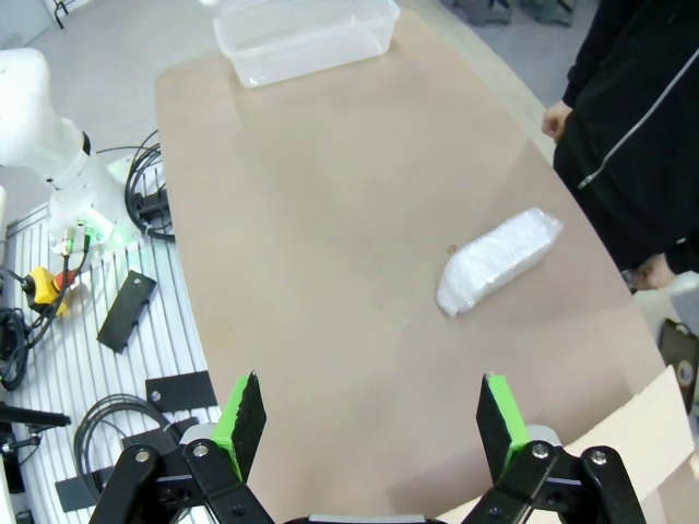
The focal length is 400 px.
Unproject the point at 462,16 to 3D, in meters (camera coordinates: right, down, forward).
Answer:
(0.742, -1.671, 2.162)

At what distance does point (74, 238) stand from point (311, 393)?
0.56 metres

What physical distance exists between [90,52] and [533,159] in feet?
10.38

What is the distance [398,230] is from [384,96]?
0.27 m

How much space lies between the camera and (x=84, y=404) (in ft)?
1.91

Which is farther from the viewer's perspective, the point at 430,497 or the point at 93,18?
the point at 93,18

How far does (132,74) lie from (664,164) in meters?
2.68

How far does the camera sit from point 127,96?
1952mm

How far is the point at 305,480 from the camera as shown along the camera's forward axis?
1.367 ft

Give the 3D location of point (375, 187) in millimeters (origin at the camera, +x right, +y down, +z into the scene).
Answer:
(37, -122, 570)

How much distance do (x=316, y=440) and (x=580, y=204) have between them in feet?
2.02

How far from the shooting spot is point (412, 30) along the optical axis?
0.73 meters

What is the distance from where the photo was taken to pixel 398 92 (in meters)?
0.65

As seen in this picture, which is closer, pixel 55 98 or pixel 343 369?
pixel 343 369

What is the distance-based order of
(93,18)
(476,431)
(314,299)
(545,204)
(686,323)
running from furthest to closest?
(93,18) > (686,323) > (545,204) > (314,299) > (476,431)

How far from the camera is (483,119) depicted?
62.5 centimetres

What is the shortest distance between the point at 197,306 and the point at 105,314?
0.30 meters

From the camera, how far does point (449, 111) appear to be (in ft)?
2.07

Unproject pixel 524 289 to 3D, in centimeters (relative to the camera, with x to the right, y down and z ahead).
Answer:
(23.8, 2.5, 50.5)

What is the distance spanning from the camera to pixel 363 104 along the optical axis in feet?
2.09

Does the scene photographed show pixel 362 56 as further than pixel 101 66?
No

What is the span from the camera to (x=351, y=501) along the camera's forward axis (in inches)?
15.98

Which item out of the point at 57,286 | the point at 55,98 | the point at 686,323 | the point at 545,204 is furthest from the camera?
the point at 55,98
